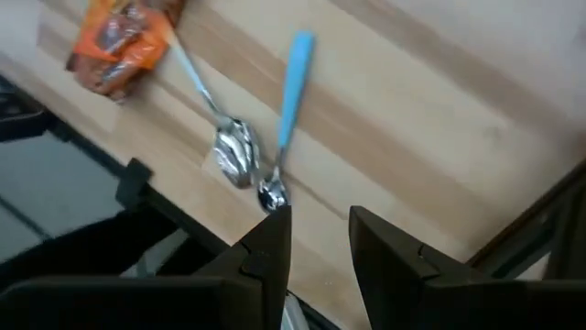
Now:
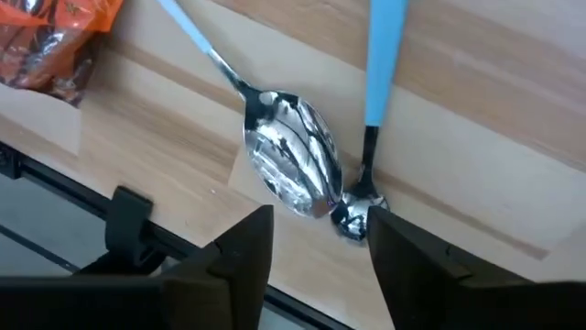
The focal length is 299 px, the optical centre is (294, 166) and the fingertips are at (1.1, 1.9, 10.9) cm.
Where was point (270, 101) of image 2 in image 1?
[229, 122]
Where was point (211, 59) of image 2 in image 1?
[203, 94]
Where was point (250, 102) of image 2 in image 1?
[219, 121]
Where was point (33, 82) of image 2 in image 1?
[102, 90]
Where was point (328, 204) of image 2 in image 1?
[249, 182]
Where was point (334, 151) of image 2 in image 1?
[256, 153]
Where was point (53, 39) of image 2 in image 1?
[118, 69]
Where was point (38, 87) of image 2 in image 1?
[105, 93]
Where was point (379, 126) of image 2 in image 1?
[285, 147]
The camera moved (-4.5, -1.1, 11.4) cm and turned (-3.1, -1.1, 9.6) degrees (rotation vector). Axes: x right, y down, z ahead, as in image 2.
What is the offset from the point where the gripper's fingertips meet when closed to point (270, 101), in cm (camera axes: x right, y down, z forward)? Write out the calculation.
Match in image 1: (229, 122)
Lens distortion: small
With the camera's turn undone = (229, 122) rotated by (3.1, 1.1, -9.6) degrees = (227, 117)
Disparity in x = 227 - 270 = -43 px
Pixels from centre = 227 - 294 = -67 px
Depth = (focal length * move right - pixels from centre * move ahead) / disparity = (299 * (-4.5) - (-67) * 11.4) / (-43) = (-1345.5 - (-763.8)) / (-43) = -581.7 / (-43) = 13.5 cm
Right of the camera = (x - centre x) * depth / focal length = (270 - 294) * 13.5 / 299 = -1.1 cm
Down from the camera = (y - centre y) * depth / focal length = (101 - 166) * 13.5 / 299 = -2.9 cm
Offset = (right, down, depth) - fingertips = (-1.1, -2.9, 13.5) - (1.1, 1.9, 10.9) = (-2.2, -4.8, 2.6) cm
If I closed now, would that point be between the fingertips? no
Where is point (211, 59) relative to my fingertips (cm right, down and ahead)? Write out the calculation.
Match in image 1: (203, 94)
Lens distortion: small
With the camera's turn undone = (203, 94) rotated by (3.1, 1.1, -9.6) degrees = (196, 93)
Disparity in y = 93 - 59 = 34 px
Pixels from centre = 93 - 166 = -73 px
Depth = (focal length * move down - pixels from centre * move ahead) / disparity = (299 * (-1.1) - (-73) * 11.4) / 34 = (-328.9 - (-832.2)) / 34 = 503.3 / 34 = 14.8 cm
Right of the camera = (x - centre x) * depth / focal length = (211 - 294) * 14.8 / 299 = -4.1 cm
Down from the camera = (y - centre y) * depth / focal length = (59 - 166) * 14.8 / 299 = -5.3 cm
Offset = (right, down, depth) - fingertips = (-4.1, -5.3, 14.8) - (1.1, 1.9, 10.9) = (-5.2, -7.2, 3.9) cm
If I closed now, would that point be between the fingertips? no
